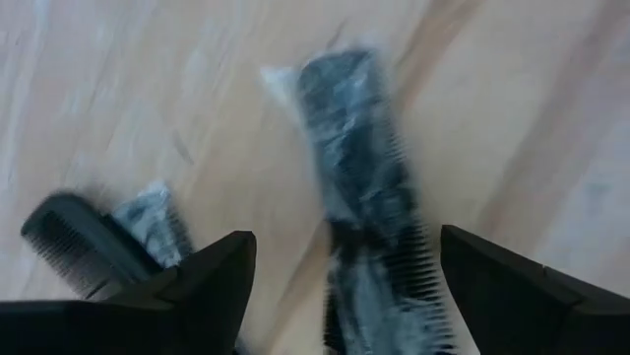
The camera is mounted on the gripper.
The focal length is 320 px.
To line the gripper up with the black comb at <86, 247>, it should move ten centimetres to the left and one centimetre down.
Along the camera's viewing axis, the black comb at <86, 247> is twelve centimetres out.
